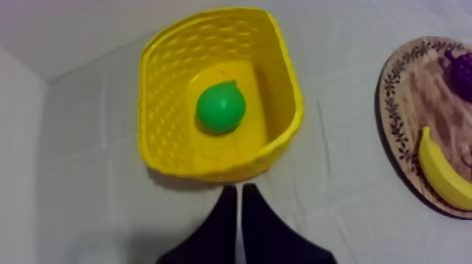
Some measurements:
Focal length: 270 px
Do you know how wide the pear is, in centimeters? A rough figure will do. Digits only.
7
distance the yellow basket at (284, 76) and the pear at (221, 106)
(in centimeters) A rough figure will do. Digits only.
11
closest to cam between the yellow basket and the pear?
yellow basket
